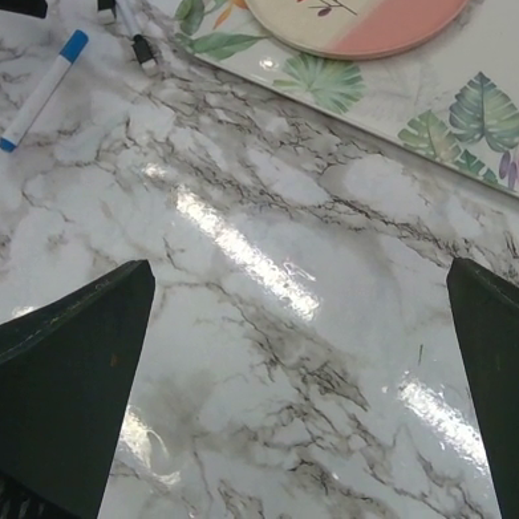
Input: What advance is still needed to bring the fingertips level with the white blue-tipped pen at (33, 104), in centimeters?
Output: 25.4
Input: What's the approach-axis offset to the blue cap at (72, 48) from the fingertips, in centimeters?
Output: 31.0
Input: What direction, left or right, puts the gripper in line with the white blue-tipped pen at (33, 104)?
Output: left
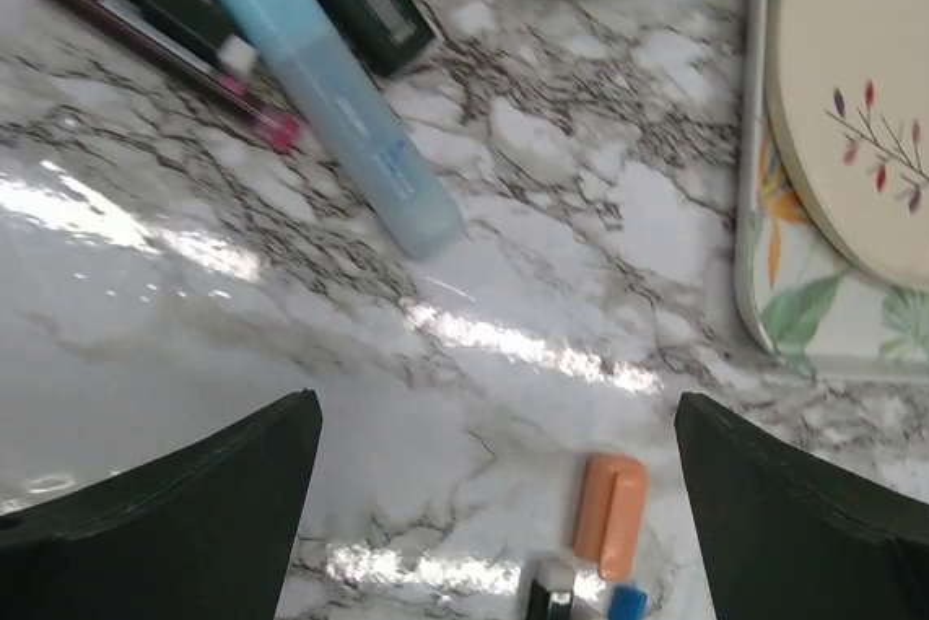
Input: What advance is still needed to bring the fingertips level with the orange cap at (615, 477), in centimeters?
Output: 2.9
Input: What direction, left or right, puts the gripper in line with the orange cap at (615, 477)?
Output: right
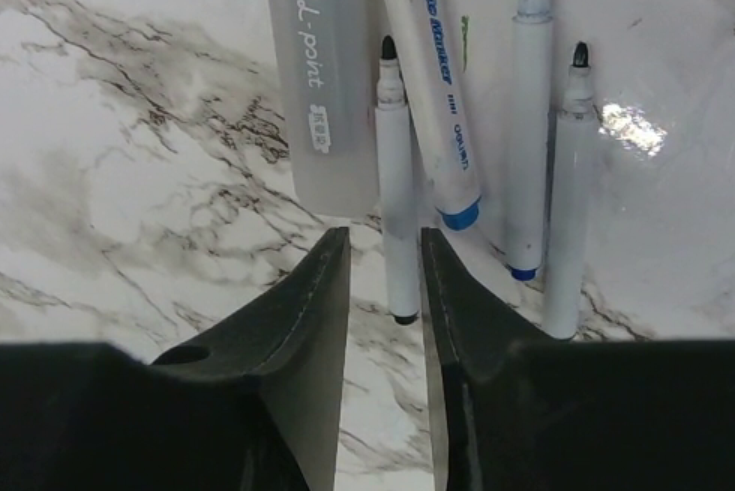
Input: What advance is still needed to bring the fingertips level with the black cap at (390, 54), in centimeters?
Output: 3.1
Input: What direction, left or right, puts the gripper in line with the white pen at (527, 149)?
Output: right
